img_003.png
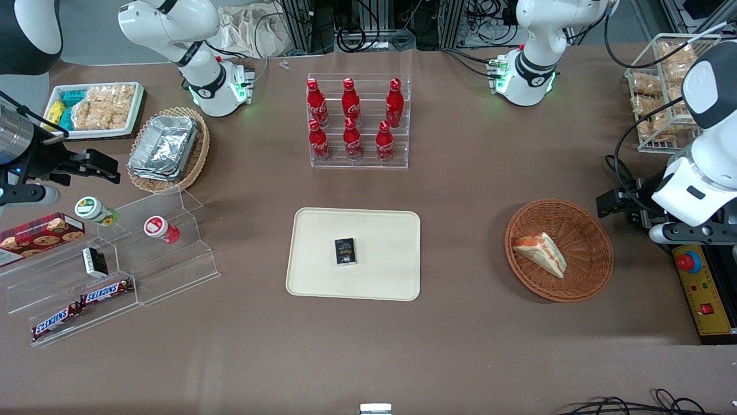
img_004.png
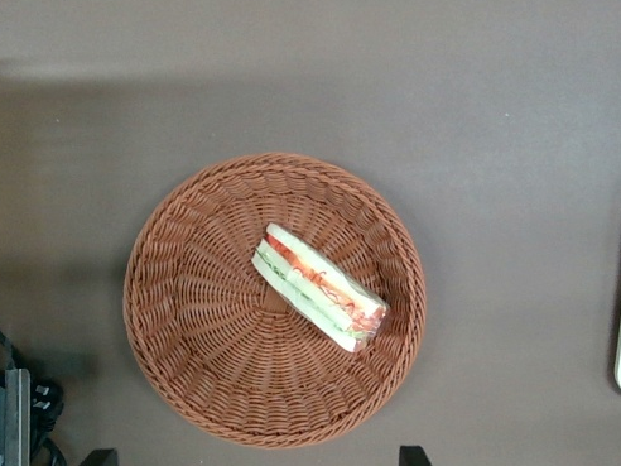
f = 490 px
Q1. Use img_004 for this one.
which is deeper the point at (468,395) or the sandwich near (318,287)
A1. The point at (468,395)

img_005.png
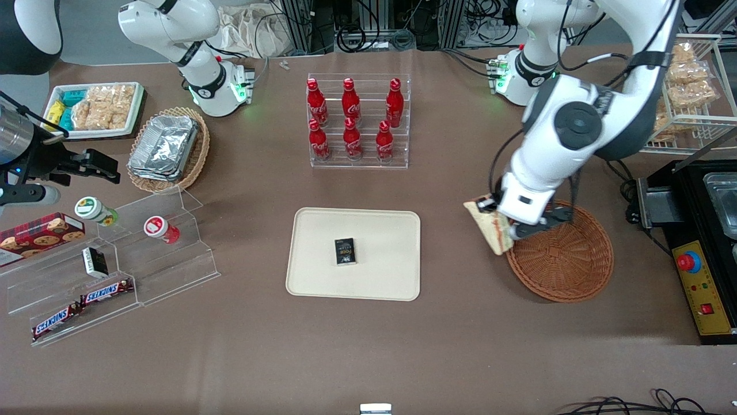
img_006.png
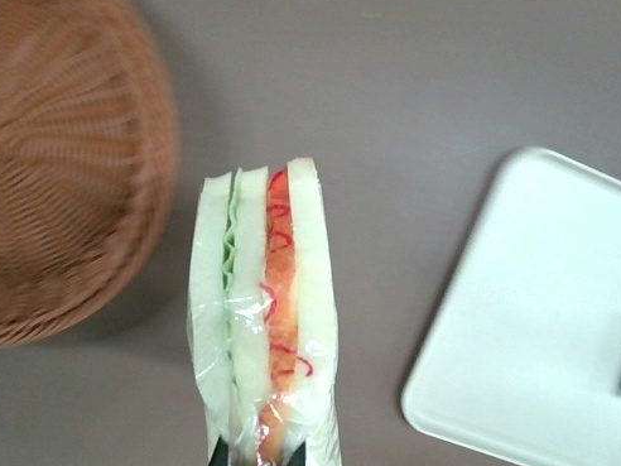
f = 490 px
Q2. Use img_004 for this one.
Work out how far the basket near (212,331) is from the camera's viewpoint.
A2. Around 51.4 centimetres

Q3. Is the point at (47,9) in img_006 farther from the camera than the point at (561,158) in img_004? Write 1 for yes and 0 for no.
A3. 0

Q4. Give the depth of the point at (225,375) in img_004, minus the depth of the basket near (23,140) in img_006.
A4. 14.5 centimetres

